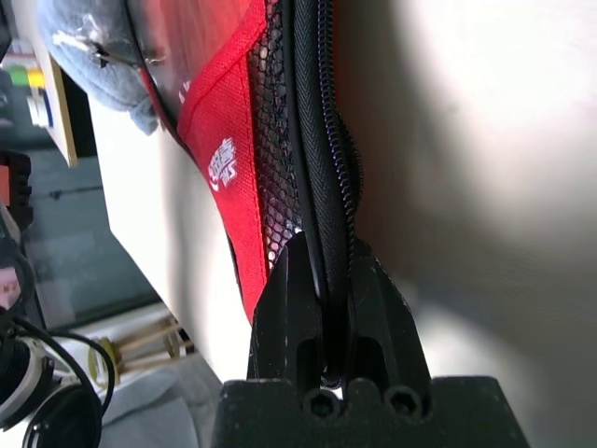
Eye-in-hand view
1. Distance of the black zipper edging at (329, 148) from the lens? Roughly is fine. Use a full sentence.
The estimated depth of the black zipper edging at (329, 148) from the camera is 0.09 m.
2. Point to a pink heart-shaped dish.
I can't tell, because I don't see any pink heart-shaped dish.
